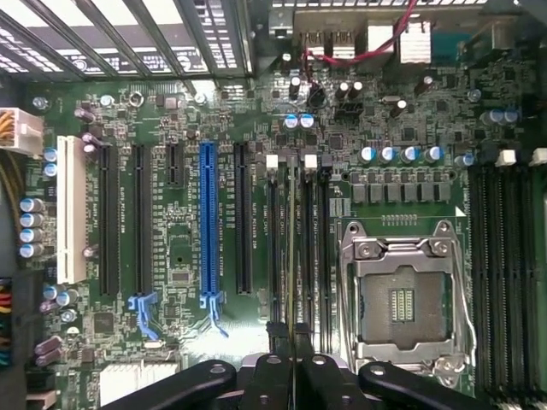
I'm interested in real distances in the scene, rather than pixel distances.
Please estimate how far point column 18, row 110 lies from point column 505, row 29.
Approximately 10.9 inches.
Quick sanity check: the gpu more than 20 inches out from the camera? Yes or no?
I can't see the gpu here.
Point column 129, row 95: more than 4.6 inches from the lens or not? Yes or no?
Yes.
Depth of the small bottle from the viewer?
This image doesn't seem to have a small bottle in it.
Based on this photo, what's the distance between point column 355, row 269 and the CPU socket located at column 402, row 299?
Approximately 1.4 inches.
